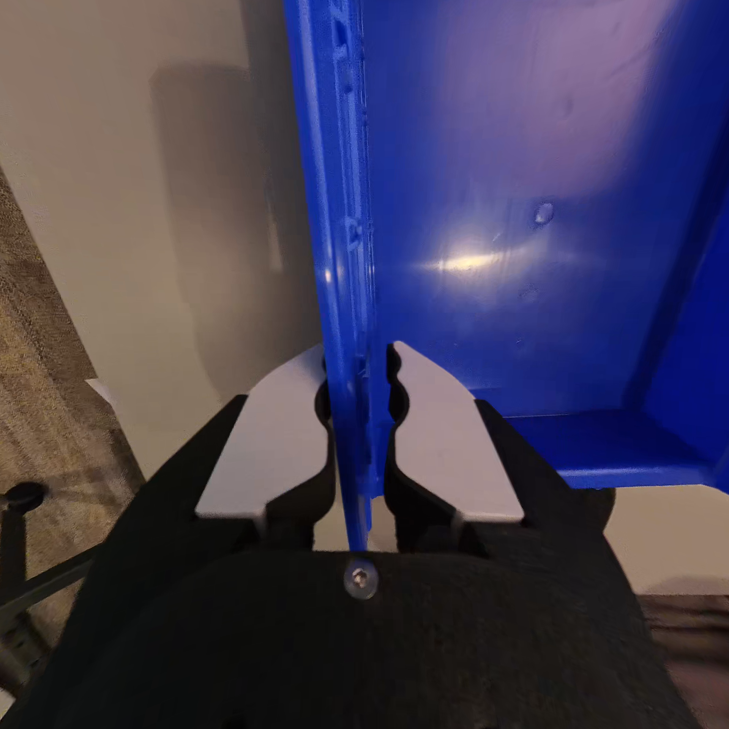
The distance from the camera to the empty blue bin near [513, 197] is 16.0 cm.
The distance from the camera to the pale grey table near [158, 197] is 16.0 cm.
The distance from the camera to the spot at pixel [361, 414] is 11.8 cm.
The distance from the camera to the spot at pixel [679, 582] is 30.4 cm.
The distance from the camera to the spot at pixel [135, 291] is 18.2 cm.
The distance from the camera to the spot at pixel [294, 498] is 6.7 cm.
